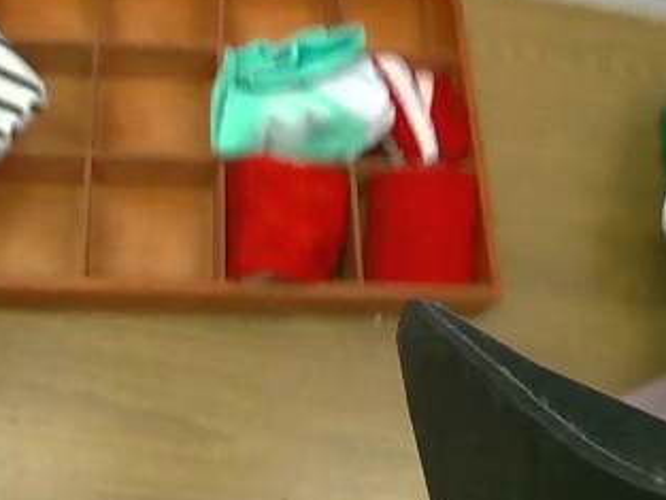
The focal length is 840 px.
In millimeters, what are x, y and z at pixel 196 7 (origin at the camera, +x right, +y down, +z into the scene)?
(-101, -180, 605)

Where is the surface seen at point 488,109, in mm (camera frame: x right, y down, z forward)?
(113, -105, 641)

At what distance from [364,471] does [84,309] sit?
0.658 ft

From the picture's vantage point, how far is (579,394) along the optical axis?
10.6 cm

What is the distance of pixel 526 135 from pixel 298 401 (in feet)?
0.872

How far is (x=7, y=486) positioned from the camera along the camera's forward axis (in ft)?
1.543

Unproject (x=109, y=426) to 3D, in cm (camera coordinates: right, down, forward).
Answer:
(-13.6, 10.8, 49.6)

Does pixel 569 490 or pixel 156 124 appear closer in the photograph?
pixel 569 490

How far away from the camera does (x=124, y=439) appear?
0.496 metres

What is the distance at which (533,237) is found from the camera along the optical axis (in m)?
0.610

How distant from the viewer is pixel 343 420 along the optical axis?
53.3 centimetres

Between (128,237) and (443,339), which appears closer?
(443,339)

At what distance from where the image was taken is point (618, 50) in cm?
68.8

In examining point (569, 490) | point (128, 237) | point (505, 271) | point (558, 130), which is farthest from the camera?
point (558, 130)

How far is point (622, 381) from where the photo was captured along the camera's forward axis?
58.6 centimetres

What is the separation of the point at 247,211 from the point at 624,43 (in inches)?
14.43

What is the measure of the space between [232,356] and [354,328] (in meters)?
0.082

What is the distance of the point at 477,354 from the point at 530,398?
1.8cm

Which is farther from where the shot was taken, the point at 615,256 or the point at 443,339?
the point at 615,256

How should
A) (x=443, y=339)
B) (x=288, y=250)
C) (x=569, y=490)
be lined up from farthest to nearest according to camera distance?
(x=288, y=250) > (x=443, y=339) > (x=569, y=490)

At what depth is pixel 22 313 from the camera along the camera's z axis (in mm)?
506

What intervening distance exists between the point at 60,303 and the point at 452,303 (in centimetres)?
24.3

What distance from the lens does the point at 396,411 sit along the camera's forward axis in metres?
0.542
